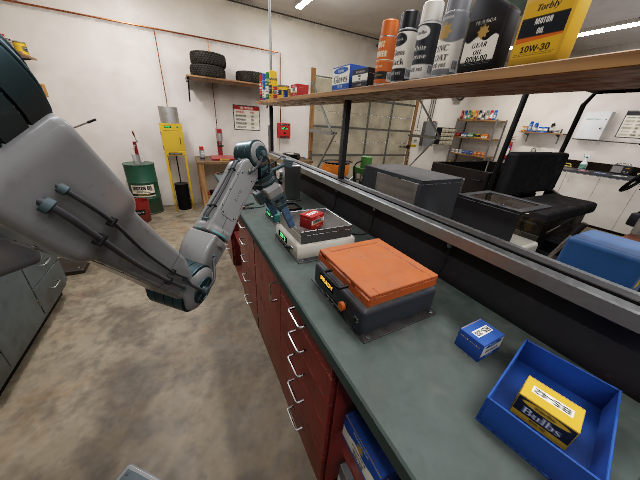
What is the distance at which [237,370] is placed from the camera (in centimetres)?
155.6

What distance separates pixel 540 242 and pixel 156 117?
5256 millimetres

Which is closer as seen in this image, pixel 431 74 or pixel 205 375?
pixel 431 74

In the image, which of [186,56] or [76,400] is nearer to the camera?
[76,400]

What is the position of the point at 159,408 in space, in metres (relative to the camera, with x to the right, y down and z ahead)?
(-0.859, 0.901, 1.329)

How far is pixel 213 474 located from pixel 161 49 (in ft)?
15.333

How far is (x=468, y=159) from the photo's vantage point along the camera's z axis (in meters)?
6.758

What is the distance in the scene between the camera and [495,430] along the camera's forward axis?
46.6 centimetres

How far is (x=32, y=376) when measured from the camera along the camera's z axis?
1443 mm

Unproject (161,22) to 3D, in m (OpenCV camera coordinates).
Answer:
(-2.122, -2.912, 3.326)

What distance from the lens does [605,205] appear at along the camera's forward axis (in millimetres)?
4262

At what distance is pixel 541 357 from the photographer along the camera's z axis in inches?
22.96

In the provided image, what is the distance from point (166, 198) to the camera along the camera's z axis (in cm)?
418.9

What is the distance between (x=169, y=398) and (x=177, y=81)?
13.521 ft

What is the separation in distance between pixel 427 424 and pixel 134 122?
474.1 cm

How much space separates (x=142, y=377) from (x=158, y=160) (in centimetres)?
353.9

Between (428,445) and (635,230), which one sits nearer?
(428,445)

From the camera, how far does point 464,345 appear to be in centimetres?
63.8

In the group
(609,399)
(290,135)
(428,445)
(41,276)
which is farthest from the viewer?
(290,135)

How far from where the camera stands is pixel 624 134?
14.194ft

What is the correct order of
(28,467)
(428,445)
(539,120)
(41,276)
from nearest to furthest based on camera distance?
(428,445) → (28,467) → (41,276) → (539,120)

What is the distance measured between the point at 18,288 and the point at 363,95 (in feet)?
7.378

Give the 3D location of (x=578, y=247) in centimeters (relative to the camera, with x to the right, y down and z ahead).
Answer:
(73.9, 2.1, 71.0)
